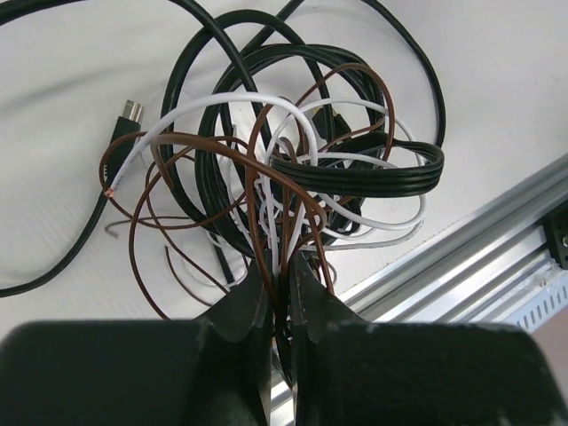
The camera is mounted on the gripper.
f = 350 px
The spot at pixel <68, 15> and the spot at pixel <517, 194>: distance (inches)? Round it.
About 17 inches.

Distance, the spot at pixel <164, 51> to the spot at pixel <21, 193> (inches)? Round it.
About 5 inches.

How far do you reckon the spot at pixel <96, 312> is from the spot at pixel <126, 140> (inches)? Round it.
About 5 inches.

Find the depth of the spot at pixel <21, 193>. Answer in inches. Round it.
About 9 inches.

